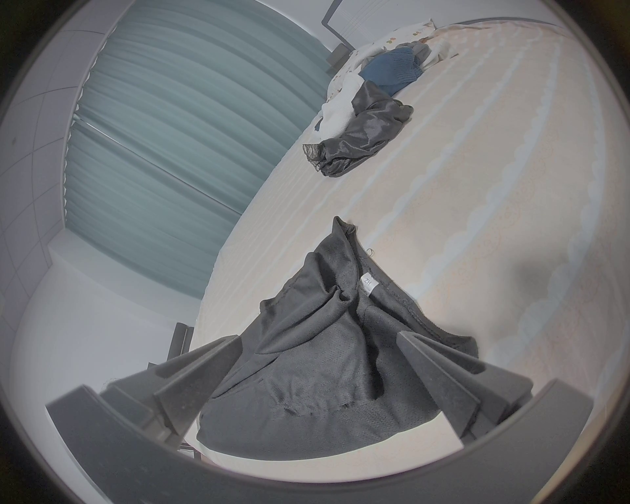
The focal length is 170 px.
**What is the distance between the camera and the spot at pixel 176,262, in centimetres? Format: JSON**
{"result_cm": 178.4}

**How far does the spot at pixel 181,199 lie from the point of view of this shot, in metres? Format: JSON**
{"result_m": 1.383}

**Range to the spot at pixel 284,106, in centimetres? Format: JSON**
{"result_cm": 112.2}

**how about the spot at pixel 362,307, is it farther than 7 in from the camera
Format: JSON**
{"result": false}

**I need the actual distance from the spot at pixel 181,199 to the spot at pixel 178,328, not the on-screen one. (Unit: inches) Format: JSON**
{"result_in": 65.5}

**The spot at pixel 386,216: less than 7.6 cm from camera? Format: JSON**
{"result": false}

